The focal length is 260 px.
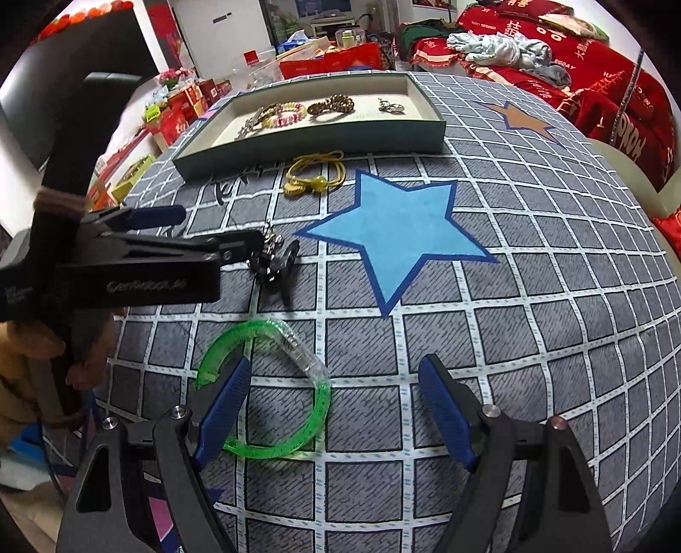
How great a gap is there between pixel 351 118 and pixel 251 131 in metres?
0.13

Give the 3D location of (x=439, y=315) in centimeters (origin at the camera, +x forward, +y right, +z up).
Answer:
(13.8, 5.9, -1.4)

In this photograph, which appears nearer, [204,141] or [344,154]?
[344,154]

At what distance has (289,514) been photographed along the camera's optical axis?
9.5cm

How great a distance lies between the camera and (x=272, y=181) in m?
0.22

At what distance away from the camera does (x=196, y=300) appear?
0.10 m

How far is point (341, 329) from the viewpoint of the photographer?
0.469 ft

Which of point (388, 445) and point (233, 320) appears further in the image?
point (233, 320)

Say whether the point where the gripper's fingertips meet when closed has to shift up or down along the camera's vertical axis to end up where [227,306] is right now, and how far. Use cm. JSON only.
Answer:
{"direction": "up", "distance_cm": 2.6}

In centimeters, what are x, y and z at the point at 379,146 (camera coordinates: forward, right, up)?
(21.7, 4.3, 13.6)

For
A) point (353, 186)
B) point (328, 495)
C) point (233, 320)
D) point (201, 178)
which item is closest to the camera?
point (328, 495)

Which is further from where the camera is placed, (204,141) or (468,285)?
(204,141)

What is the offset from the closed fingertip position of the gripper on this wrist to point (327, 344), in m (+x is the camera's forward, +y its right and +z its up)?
(0.011, -0.004, 0.007)

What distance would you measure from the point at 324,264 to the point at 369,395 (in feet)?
0.28

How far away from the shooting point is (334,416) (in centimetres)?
12.0

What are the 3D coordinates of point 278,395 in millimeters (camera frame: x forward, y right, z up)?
(129, -29, -55)

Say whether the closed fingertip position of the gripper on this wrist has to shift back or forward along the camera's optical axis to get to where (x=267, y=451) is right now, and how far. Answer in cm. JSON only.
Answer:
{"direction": "back", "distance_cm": 2.2}

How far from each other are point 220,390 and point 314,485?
6.9 cm

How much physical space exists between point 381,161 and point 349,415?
208 millimetres

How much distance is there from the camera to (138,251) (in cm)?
9.6

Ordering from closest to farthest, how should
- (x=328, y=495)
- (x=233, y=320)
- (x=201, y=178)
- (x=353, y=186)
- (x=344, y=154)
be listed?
1. (x=328, y=495)
2. (x=233, y=320)
3. (x=353, y=186)
4. (x=344, y=154)
5. (x=201, y=178)

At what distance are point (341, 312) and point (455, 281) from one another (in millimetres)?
72

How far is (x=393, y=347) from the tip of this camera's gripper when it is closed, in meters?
0.03

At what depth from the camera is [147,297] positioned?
90mm

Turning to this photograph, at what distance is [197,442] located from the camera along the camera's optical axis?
6.2cm

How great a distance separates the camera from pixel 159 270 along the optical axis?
9.0 centimetres

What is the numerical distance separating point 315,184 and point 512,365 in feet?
0.62
